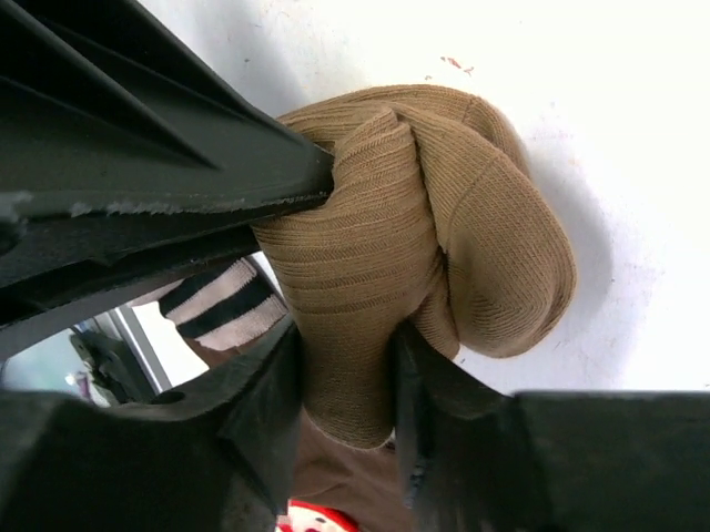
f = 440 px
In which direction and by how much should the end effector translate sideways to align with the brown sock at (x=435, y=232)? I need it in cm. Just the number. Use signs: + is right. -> 2.4
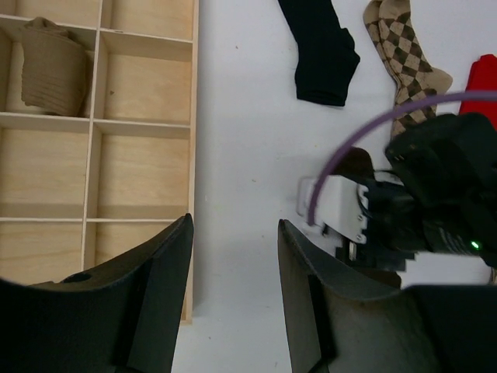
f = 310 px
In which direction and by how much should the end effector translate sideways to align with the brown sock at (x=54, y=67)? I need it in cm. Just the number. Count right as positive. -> -20.3
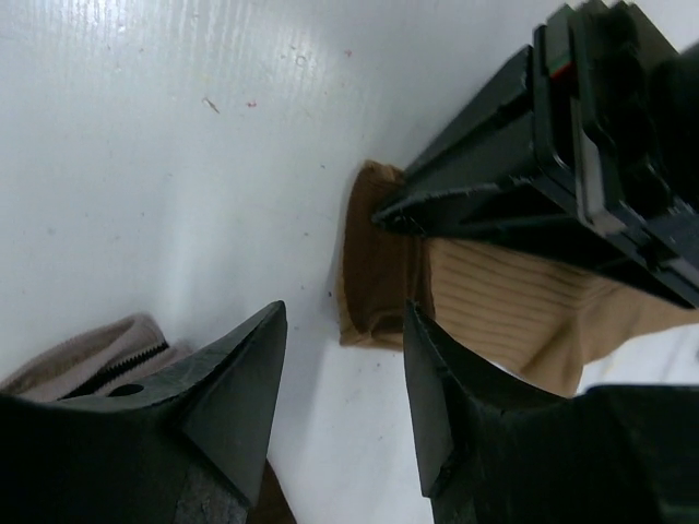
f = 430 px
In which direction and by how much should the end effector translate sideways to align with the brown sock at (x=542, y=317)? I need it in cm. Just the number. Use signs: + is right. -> 10.6
